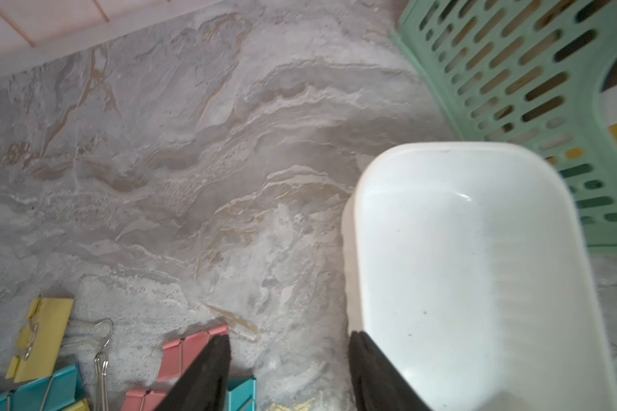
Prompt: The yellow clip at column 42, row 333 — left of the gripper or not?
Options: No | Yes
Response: Yes

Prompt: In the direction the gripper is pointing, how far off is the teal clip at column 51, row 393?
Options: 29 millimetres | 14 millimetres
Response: 29 millimetres

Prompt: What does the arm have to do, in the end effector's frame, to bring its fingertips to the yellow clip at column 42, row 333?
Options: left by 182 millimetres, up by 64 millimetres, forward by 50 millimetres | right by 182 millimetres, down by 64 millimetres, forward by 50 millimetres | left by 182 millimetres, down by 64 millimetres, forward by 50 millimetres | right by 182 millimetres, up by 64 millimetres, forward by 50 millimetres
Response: left by 182 millimetres, down by 64 millimetres, forward by 50 millimetres

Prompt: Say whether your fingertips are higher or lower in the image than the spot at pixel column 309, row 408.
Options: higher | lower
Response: higher

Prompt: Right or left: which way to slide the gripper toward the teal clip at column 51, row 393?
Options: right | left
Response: left

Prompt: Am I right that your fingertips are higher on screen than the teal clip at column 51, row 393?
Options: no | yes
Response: yes

